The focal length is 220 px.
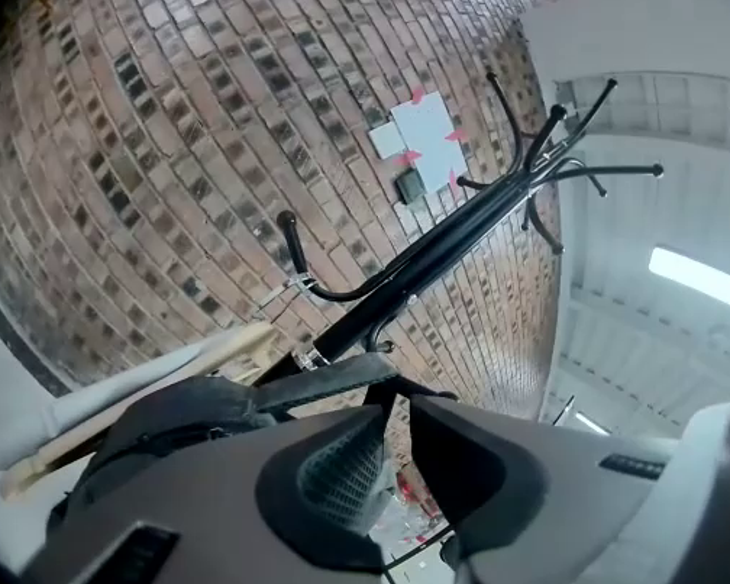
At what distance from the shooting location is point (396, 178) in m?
0.629

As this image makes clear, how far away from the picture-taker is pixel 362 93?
497mm

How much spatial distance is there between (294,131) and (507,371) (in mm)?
2021

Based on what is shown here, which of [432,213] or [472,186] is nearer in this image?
[472,186]

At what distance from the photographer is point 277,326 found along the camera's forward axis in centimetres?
65.2

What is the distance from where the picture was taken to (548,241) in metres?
0.288

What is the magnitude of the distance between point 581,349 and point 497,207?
131.84 inches

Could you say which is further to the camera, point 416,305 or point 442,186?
point 416,305

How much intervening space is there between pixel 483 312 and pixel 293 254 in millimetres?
1084

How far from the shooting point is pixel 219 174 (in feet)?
1.496

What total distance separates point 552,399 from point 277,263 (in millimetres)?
4226

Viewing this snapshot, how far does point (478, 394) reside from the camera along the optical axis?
142.3 cm

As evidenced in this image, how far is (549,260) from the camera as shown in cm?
120.9

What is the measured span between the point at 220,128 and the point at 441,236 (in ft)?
1.882

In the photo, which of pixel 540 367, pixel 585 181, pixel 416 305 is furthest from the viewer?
pixel 540 367

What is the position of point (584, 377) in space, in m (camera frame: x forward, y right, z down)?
(2.064, 3.068, 1.228)

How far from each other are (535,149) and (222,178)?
632 millimetres

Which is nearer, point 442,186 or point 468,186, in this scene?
point 468,186

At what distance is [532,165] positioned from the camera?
24.5 cm

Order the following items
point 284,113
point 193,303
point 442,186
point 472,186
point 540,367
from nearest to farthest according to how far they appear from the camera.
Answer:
point 472,186, point 284,113, point 193,303, point 442,186, point 540,367

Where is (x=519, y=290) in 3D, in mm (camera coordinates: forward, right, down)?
(1143, 941, -13)

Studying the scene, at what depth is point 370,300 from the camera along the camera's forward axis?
240 mm

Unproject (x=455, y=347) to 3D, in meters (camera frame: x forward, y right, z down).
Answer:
(1.056, 0.468, 0.290)
